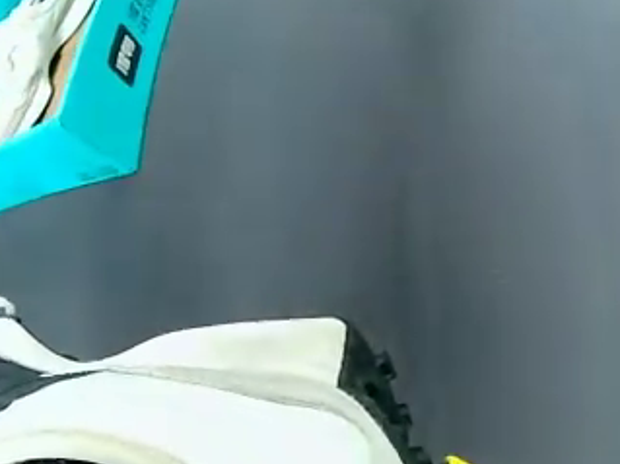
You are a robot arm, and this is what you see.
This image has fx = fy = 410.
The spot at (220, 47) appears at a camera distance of 0.444 m.
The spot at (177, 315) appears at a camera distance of 0.387 m.
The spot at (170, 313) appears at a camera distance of 0.389 m.
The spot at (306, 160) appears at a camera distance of 0.398 m.
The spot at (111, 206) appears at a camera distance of 0.423 m.
